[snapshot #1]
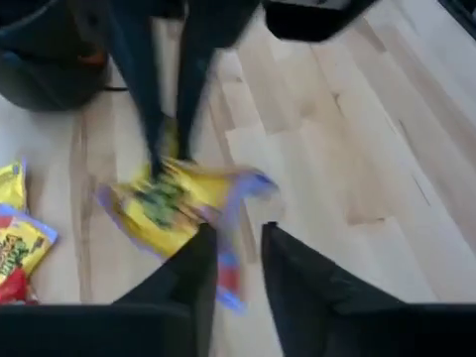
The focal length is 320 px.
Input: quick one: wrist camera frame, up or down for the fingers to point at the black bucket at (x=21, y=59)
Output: Up.
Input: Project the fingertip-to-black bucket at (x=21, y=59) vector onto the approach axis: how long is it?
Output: 25.1cm.
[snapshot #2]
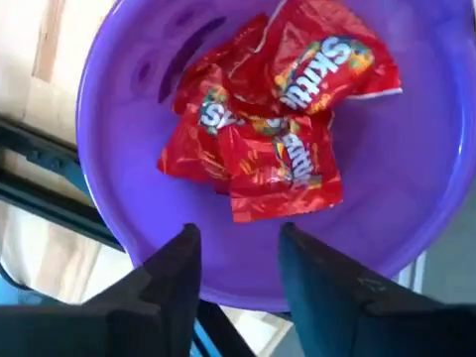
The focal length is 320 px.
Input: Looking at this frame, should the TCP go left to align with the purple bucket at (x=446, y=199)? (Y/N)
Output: N.
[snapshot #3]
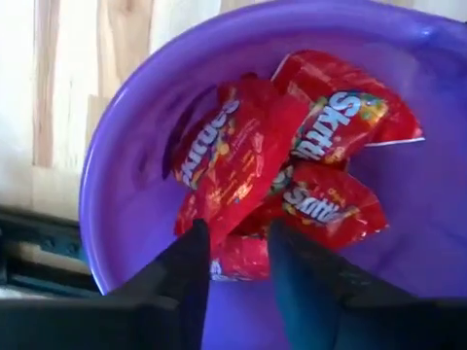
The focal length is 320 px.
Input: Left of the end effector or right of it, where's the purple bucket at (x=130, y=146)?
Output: Left.
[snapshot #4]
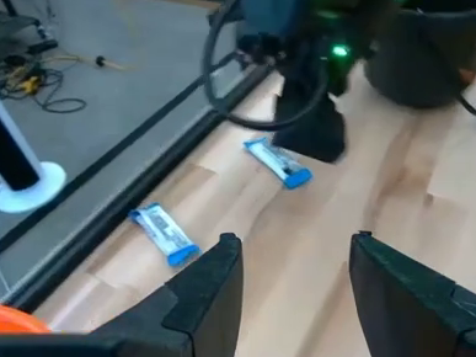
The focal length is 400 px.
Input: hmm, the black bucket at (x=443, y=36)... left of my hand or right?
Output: Right.
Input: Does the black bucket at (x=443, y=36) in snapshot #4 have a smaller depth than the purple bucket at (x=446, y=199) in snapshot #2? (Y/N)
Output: N.
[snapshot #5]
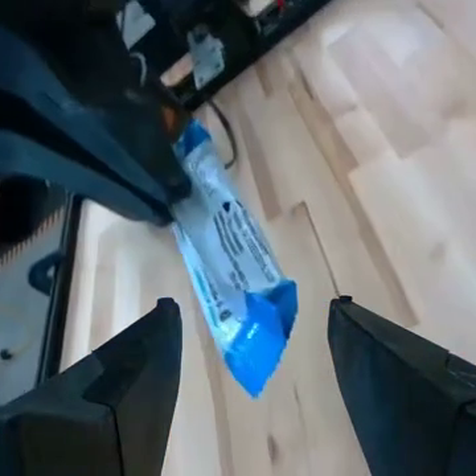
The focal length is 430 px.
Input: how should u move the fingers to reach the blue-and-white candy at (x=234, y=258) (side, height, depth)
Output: Left by 0.6cm / up by 1.2cm / forward by 1.0cm.
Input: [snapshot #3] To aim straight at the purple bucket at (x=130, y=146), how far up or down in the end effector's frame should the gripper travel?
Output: Up by 2.4cm.
